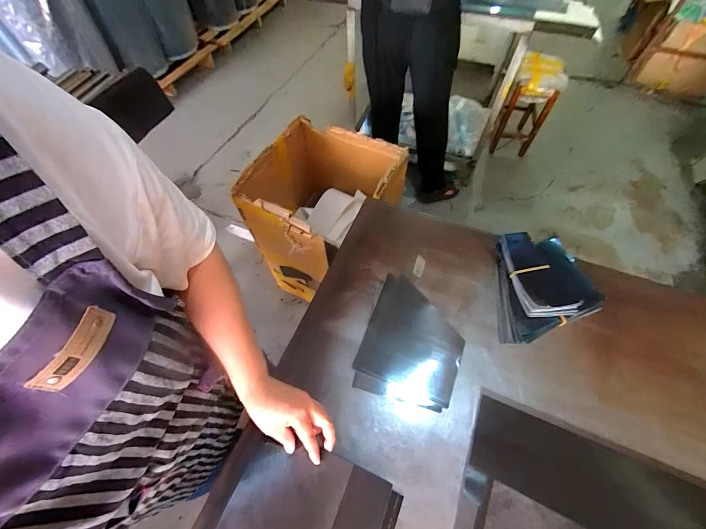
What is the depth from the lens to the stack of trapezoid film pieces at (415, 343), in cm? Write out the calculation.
Opposite edges: (407, 278), (373, 393)
Real size parallel to the image plane ≈ 21.5 cm
Size in the image = √((407 - 373)² + (393 - 278)²) = 120 px
Focal length ≈ 300 px
Distance from the camera = focal length × real size / size in the image = 300 × 21.5 / 120 = 53.8 cm
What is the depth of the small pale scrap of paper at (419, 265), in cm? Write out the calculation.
Opposite edges: (422, 256), (416, 277)
Real size parallel to the image plane ≈ 4.5 cm
Size in the image = √((422 - 416)² + (277 - 256)²) = 22 px
Distance from the camera = focal length × real size / size in the image = 300 × 4.5 / 22 = 61.4 cm
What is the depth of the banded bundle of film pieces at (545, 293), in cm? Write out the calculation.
Opposite edges: (525, 232), (525, 343)
Real size parallel to the image plane ≈ 20.4 cm
Size in the image = 343 - 232 = 111 px
Distance from the camera = focal length × real size / size in the image = 300 × 20.4 / 111 = 55.1 cm
